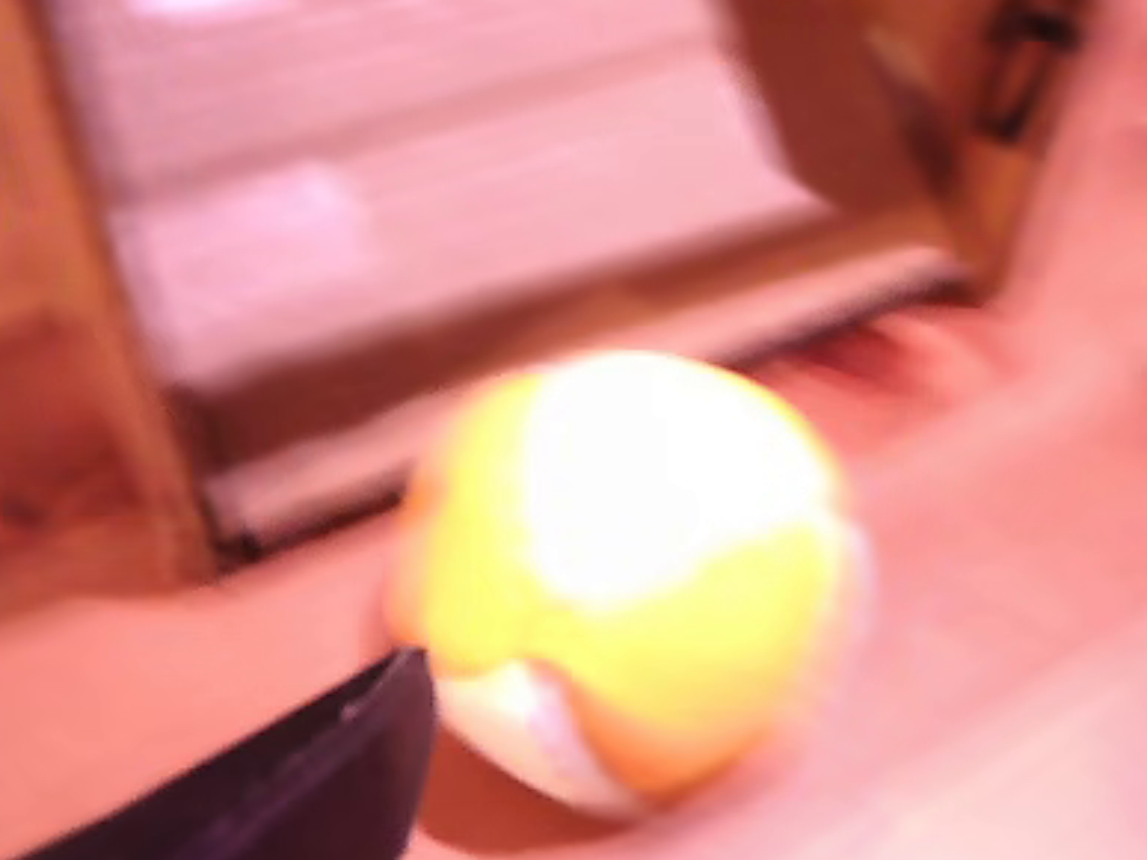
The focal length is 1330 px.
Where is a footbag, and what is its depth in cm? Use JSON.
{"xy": [623, 570], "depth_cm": 15.6}
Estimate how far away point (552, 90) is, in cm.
22.3
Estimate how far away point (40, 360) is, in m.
0.217
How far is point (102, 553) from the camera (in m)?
0.195
